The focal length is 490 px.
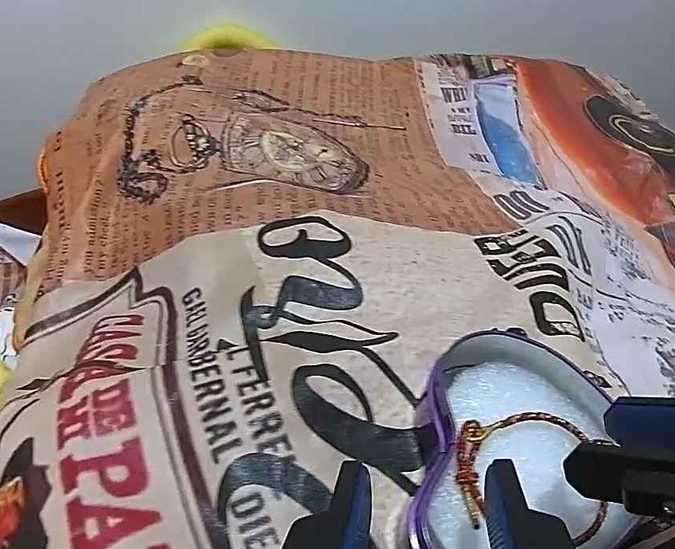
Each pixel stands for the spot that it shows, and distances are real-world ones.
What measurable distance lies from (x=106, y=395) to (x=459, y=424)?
14.5 cm

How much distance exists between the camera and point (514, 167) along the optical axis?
1.657 feet

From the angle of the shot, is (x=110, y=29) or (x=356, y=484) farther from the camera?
(x=110, y=29)

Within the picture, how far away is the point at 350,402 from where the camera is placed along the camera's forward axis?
0.635ft

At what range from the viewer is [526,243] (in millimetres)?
305

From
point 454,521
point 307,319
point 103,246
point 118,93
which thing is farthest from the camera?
point 118,93

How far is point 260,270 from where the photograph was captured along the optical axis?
28.6 centimetres

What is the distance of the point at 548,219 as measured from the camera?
1.062 feet

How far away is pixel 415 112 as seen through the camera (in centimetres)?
55.6

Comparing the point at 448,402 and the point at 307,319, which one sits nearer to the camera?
the point at 448,402

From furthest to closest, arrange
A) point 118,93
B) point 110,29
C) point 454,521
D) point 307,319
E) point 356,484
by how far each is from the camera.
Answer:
point 110,29 → point 118,93 → point 307,319 → point 454,521 → point 356,484

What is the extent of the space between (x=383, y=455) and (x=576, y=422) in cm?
7.9

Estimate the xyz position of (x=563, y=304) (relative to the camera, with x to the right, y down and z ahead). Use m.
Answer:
(0.119, 0.014, 0.239)

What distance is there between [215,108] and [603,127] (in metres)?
0.444

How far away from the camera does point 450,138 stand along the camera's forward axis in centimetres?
53.4

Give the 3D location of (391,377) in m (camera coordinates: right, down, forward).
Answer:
(0.023, 0.043, 0.202)

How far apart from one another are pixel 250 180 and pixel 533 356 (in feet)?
0.813

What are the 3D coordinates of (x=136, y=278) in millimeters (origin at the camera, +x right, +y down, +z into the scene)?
(-141, -2, 322)

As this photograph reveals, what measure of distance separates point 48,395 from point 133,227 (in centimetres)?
17.0

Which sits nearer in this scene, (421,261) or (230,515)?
(230,515)

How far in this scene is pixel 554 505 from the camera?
0.149 meters

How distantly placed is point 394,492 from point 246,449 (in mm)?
60

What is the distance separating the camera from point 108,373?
204mm
